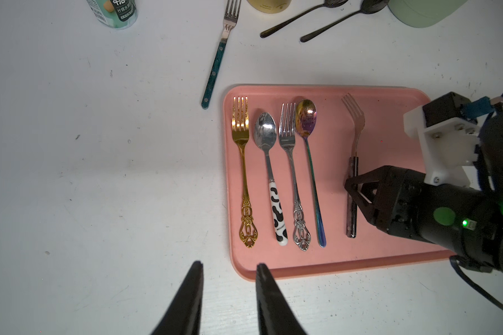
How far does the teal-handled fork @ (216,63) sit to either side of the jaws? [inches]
1.0 inches to the left

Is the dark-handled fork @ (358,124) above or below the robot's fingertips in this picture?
above

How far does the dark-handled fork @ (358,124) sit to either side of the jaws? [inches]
8.6 inches to the right

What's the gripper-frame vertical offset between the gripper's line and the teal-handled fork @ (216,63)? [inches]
3.4 inches up

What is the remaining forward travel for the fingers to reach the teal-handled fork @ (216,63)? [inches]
11.2 inches

